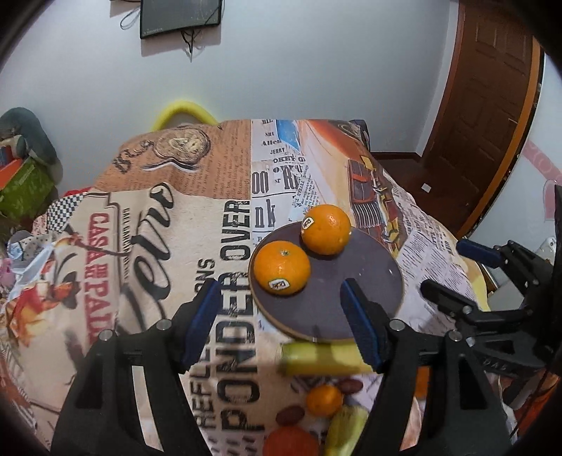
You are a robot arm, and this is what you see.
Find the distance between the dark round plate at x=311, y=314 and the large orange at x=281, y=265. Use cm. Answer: 6.6 centimeters
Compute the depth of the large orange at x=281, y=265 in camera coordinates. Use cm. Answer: 22.1 centimeters
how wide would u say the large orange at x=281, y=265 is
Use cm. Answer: 6.1 centimeters
